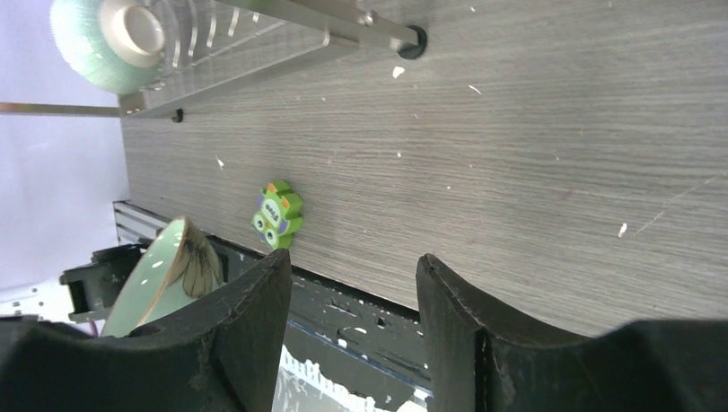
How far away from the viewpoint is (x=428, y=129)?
0.288 metres

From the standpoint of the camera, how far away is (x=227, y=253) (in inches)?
19.89

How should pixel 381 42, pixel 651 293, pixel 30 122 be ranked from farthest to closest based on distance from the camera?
pixel 30 122 > pixel 381 42 > pixel 651 293

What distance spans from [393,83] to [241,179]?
0.778ft

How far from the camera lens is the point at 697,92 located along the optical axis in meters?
0.190

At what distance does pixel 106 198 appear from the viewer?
0.748 metres

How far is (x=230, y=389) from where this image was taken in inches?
2.98

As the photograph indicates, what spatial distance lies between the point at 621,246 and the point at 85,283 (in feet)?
1.754

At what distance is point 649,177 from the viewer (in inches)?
8.15

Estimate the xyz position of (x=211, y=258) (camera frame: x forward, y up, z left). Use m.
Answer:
(0.291, -0.039, 0.115)

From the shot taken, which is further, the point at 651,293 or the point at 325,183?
the point at 325,183

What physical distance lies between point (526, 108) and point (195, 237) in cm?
24.3

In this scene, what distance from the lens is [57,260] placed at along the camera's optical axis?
698 mm

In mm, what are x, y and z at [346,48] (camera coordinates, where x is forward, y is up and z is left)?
(249, 101, 12)

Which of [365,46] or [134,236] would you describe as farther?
[134,236]

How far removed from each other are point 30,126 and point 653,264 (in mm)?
848

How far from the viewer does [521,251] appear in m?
0.259

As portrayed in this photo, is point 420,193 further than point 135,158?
No

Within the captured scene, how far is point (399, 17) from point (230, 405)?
28.2 centimetres

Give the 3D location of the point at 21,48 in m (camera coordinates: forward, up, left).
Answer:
(0.615, 0.253, 0.549)

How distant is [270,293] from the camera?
0.353 feet

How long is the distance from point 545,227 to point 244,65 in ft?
1.111

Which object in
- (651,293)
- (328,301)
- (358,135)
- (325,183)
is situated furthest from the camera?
(328,301)
